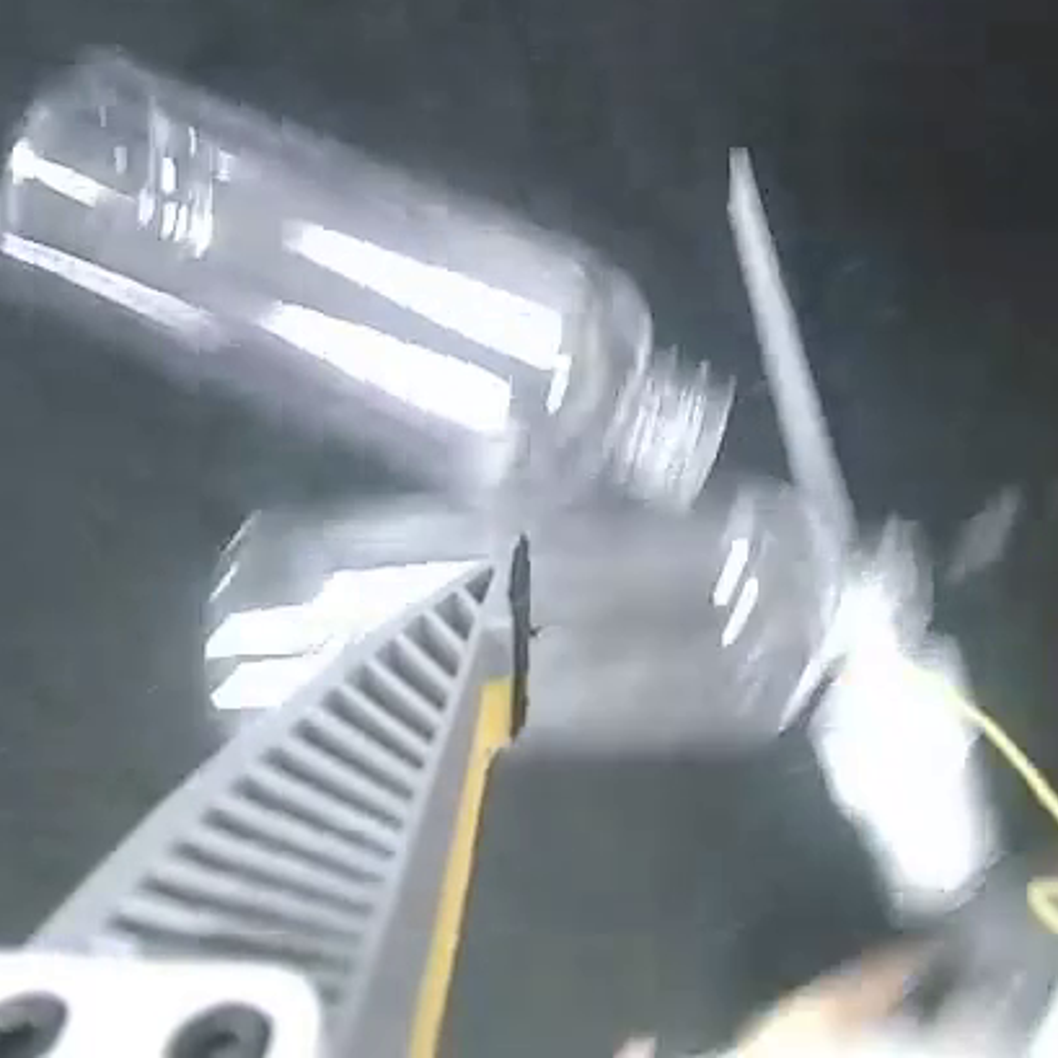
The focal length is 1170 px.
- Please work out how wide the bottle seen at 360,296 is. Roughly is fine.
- 2 inches
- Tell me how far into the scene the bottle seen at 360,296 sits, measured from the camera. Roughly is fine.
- 9 inches
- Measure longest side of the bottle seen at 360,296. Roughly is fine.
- 6 inches
